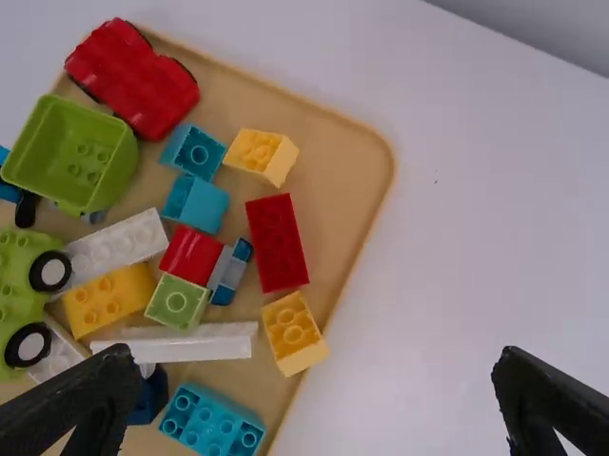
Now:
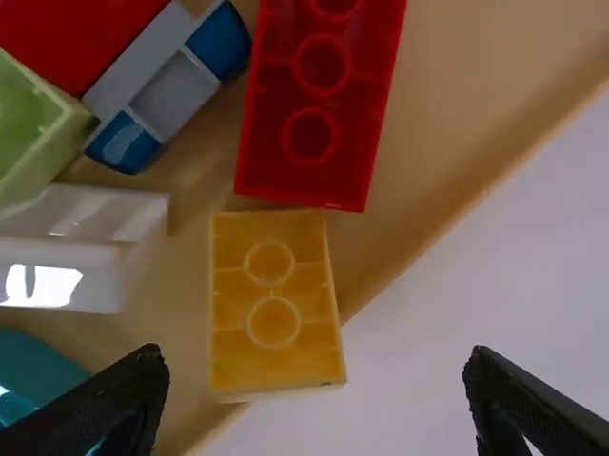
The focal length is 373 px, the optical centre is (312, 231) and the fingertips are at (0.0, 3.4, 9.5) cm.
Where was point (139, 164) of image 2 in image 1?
[229, 300]
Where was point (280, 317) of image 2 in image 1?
[296, 333]
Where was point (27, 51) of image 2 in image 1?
[189, 276]
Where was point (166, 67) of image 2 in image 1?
[229, 265]
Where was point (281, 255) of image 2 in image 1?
[289, 312]
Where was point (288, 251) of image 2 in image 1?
[292, 310]
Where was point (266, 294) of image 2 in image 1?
[289, 327]
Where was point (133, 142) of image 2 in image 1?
[225, 293]
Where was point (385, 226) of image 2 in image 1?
[330, 287]
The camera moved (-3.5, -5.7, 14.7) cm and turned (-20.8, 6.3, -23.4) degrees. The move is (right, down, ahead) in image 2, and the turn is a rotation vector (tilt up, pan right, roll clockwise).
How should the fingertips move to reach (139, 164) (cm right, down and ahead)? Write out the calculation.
In image 1: (229, 300)
Lens distortion: small
With the camera's turn undone = (229, 300) rotated by (20.8, -6.3, 23.4) degrees = (190, 117)
Parallax in x = 190 - 139 = 51 px
Pixels from centre = 190 - 312 = -122 px
Depth = (focal length * move right - pixels from centre * move ahead) / parallax = (373 * (-3.5) - (-122) * 14.7) / 51 = (-1305.5 - (-1793.4)) / 51 = 487.9 / 51 = 9.6 cm
Right of the camera = (x - centre x) * depth / focal length = (139 - 312) * 9.6 / 373 = -4.5 cm
Down from the camera = (y - centre y) * depth / focal length = (164 - 231) * 9.6 / 373 = -1.7 cm
Offset = (right, down, depth) - fingertips = (-4.5, -1.7, 9.6) - (0.0, 3.4, 9.5) = (-4.5, -5.1, 0.1) cm
Would closing now pinch that exact spot? no
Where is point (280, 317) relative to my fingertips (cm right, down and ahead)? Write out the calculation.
In image 1: (296, 333)
Lens distortion: small
With the camera's turn undone = (296, 333) rotated by (20.8, -6.3, 23.4) degrees = (245, 176)
Parallax in y = 176 - 317 = -141 px
Pixels from centre = 176 - 231 = -55 px
Depth = (focal length * move down - pixels from centre * move ahead) / parallax = (373 * (-5.7) - (-55) * 14.7) / (-141) = (-2126.1 - (-808.5)) / (-141) = -1317.6 / (-141) = 9.3 cm
Right of the camera = (x - centre x) * depth / focal length = (280 - 312) * 9.3 / 373 = -0.8 cm
Down from the camera = (y - centre y) * depth / focal length = (317 - 231) * 9.3 / 373 = 2.1 cm
Offset = (right, down, depth) - fingertips = (-0.8, 2.1, 9.3) - (0.0, 3.4, 9.5) = (-0.8, -1.3, -0.2) cm
Would closing now pinch that exact spot? maybe
